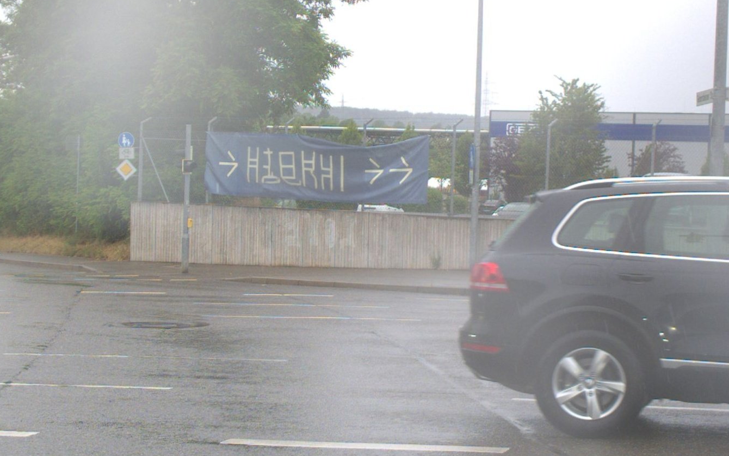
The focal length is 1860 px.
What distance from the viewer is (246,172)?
4479cm

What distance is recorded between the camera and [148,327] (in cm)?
2309

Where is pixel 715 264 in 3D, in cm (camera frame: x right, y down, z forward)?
(226, 24, 1206)

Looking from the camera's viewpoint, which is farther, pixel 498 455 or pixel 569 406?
pixel 569 406

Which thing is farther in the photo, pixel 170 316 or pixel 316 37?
pixel 316 37

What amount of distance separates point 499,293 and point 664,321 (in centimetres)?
109

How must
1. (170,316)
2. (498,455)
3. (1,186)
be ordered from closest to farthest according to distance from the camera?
(498,455)
(170,316)
(1,186)

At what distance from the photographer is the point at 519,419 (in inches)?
483

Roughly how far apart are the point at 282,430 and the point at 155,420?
110 centimetres

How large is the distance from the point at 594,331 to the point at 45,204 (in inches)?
2135

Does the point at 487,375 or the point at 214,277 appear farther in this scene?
the point at 214,277

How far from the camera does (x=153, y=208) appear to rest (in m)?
46.7

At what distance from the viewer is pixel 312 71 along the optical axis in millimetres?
49678

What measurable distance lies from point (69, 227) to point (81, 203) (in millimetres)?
3956

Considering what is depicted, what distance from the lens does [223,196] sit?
49.1 metres

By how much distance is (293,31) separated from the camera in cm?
4775

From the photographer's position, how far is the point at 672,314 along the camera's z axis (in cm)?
1201

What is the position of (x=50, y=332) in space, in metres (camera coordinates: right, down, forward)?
(-3.68, 1.22, 21.77)

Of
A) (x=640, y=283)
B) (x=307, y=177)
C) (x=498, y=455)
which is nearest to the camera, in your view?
(x=498, y=455)

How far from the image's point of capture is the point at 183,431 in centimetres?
1227

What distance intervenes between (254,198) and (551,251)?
121ft

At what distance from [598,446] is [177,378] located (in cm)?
523

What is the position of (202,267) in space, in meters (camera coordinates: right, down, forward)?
(-3.60, 0.89, 41.37)
